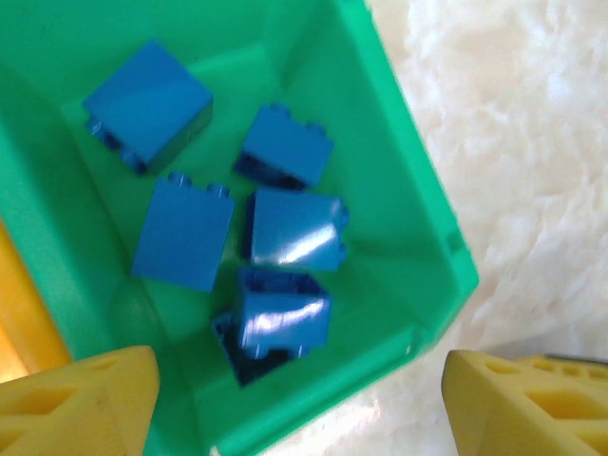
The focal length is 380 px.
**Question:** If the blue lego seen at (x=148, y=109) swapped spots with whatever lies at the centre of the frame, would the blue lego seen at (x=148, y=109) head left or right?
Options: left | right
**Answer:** right

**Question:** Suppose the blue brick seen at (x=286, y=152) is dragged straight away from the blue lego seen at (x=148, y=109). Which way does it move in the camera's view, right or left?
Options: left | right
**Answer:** right

